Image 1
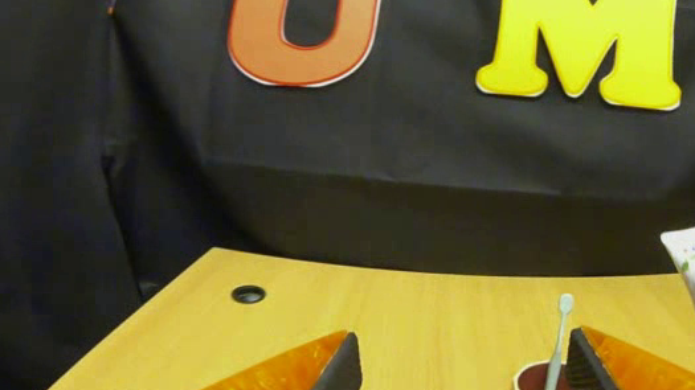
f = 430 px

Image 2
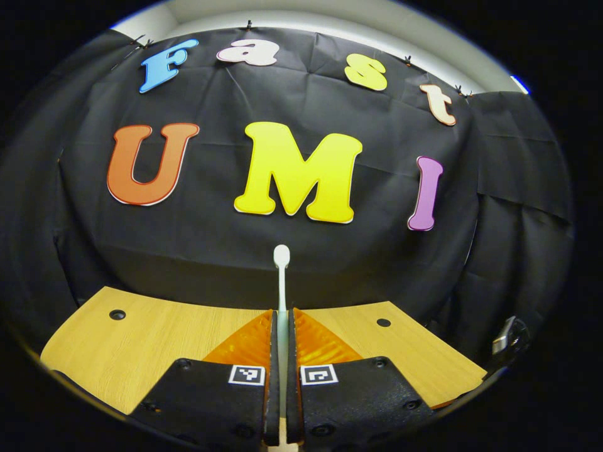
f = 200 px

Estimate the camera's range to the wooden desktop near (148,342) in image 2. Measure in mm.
278 millimeters.
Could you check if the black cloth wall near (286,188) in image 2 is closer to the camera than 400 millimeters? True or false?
False.
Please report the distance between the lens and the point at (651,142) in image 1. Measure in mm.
527 millimeters.
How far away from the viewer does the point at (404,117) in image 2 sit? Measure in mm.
544 millimeters.
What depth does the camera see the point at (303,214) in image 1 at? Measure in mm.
717 millimeters.
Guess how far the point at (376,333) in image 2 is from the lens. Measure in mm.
478 millimeters.
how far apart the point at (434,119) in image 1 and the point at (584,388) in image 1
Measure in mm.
549 millimeters.
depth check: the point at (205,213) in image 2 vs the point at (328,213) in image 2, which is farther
The point at (328,213) in image 2.
